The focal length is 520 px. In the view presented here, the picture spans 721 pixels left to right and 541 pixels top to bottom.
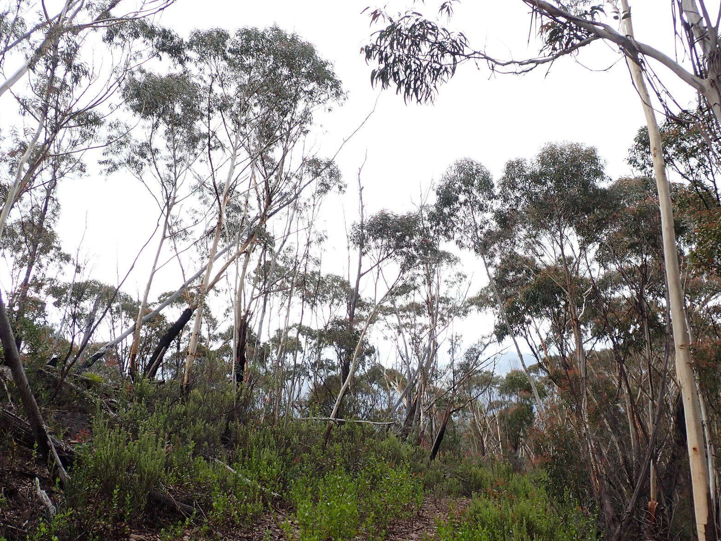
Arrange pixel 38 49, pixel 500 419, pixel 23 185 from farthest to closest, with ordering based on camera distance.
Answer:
pixel 500 419
pixel 23 185
pixel 38 49

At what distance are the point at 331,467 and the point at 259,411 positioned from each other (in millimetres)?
2128

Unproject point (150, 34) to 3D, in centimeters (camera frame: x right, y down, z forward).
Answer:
(-452, -514, 1130)

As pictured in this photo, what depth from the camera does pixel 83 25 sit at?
30.9ft

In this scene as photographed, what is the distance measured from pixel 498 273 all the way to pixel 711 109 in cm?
1169

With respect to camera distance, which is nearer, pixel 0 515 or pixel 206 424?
pixel 0 515

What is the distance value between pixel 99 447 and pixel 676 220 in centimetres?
943

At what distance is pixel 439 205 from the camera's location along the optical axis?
14.7 m

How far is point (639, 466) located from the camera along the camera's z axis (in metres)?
6.98

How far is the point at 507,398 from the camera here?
2493 centimetres

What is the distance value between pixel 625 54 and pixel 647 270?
7071 mm

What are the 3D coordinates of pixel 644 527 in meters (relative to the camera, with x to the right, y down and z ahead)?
(2.50, 2.25, 4.50)

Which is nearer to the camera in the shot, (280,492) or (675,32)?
(675,32)

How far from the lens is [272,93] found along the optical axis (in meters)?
11.6

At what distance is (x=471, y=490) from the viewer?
978 cm

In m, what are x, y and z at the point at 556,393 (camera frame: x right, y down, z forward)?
(6.26, 3.90, 16.23)

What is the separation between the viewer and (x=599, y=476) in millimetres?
6818

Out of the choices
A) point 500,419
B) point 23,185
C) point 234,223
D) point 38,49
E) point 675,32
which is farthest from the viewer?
point 500,419

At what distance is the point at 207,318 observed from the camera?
58.5 ft

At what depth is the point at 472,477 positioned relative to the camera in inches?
409

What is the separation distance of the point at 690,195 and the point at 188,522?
7.03m

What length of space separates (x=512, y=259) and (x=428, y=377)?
5.21m

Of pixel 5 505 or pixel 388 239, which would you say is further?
pixel 388 239
